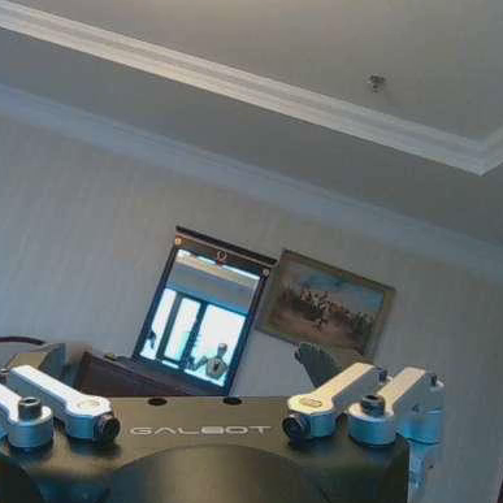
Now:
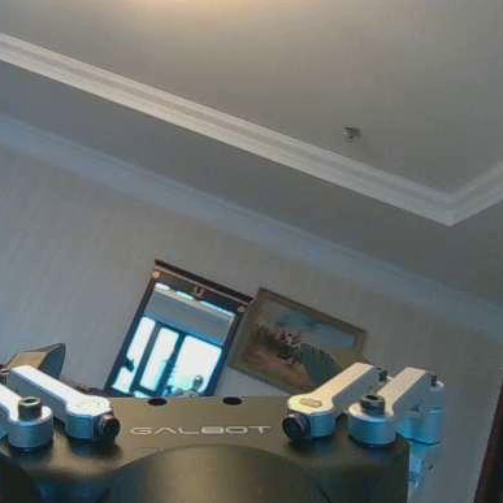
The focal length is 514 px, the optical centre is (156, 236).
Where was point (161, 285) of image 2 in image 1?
[183, 251]
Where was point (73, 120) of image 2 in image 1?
[86, 88]
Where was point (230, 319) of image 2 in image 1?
[255, 282]
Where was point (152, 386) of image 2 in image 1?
[176, 356]
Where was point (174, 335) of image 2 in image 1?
[196, 305]
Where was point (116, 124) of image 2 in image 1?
[130, 89]
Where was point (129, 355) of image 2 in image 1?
[153, 325]
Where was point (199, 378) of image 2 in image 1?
[223, 346]
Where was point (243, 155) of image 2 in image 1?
[262, 113]
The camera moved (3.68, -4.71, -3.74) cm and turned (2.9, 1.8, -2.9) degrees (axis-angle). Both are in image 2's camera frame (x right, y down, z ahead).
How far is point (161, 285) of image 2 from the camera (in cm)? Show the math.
Match in image 1: (183, 251)
Lens distortion: small
With the camera's turn undone = (183, 251) rotated by (-2.9, -1.8, 2.9) degrees = (165, 278)
Parallax in y = 278 − 285 = -7 px, too small to triangulate
Depth by eye ≈ 377.7 cm
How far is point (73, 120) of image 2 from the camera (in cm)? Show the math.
Match in image 1: (86, 88)
Lens distortion: small
With the camera's turn undone = (86, 88) rotated by (-2.9, -1.8, 2.9) degrees = (77, 111)
Parallax in y = 111 − 120 = -9 px, too small to triangulate
Depth by eye ≈ 359.0 cm
